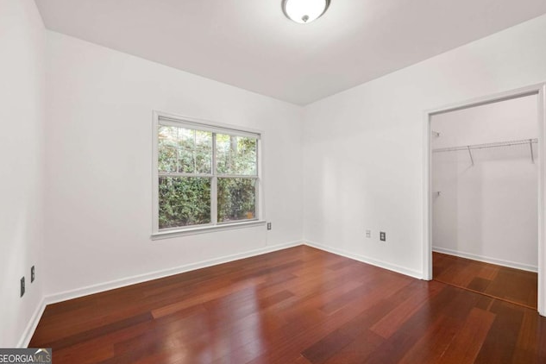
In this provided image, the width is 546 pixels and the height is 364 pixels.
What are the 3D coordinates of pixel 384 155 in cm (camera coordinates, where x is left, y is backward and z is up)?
(-156, -326, 37)

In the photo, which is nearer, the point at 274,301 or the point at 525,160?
the point at 274,301

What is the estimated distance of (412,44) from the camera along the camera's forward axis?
2.50 metres

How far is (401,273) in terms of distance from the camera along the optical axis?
3.00 m

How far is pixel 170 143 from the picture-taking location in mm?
3056

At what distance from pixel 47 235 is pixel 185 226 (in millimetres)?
1368

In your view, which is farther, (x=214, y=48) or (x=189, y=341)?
(x=214, y=48)

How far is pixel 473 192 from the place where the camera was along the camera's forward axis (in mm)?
3516

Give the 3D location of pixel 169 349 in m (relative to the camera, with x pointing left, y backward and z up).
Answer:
(0.73, -1.63, -1.19)

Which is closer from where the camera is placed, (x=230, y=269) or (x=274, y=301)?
(x=274, y=301)

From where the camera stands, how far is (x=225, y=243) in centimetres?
346

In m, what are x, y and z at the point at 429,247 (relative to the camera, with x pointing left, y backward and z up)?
(-1.88, -2.79, -0.78)

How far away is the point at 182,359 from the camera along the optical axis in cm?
155

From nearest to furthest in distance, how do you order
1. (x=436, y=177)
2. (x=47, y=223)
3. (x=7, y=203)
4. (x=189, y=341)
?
(x=7, y=203), (x=189, y=341), (x=47, y=223), (x=436, y=177)

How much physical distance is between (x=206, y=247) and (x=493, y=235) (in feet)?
13.4

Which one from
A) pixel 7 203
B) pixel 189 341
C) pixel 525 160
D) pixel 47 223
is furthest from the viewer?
pixel 525 160

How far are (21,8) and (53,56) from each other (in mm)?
769

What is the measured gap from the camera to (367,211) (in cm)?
346

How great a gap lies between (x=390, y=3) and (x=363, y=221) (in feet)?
8.65

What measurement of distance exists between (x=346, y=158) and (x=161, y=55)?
9.55 ft

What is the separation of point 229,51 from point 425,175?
274 centimetres

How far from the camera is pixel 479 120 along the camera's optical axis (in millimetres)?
3480

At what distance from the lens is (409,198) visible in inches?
118
